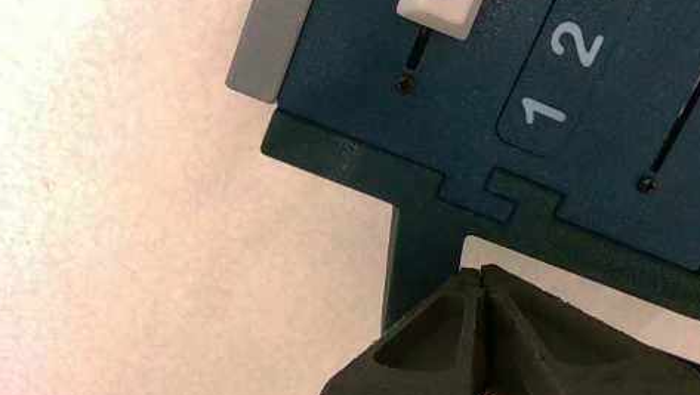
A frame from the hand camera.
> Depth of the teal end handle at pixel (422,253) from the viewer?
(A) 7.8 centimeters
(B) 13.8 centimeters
B
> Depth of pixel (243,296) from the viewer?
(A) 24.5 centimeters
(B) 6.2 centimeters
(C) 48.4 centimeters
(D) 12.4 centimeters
A
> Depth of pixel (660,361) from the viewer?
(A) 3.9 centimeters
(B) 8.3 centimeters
B
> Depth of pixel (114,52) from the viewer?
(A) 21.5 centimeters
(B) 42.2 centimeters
A
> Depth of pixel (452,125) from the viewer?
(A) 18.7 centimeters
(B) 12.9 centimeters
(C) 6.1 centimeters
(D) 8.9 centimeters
B
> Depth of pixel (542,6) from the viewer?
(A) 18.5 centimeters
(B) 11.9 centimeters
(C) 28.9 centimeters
B
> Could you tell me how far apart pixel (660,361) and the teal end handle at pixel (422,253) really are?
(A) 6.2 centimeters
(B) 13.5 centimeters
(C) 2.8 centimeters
A
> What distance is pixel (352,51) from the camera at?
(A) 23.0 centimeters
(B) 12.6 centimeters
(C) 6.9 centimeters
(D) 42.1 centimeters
B
